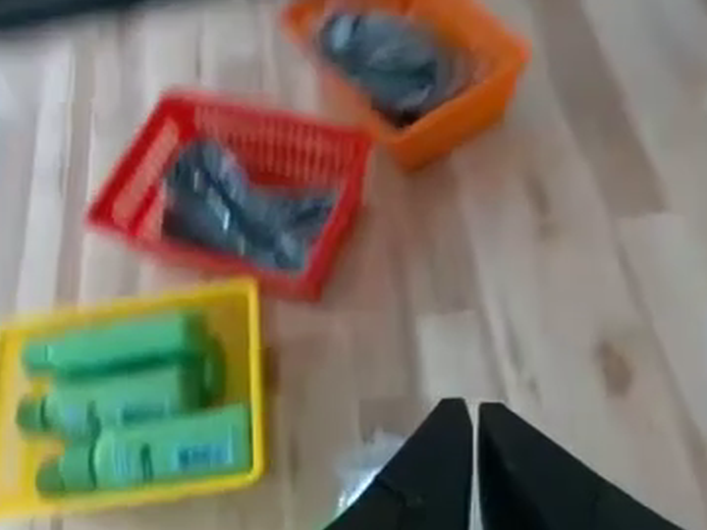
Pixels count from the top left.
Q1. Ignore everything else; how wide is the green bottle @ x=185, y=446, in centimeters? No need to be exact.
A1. roughly 3 cm

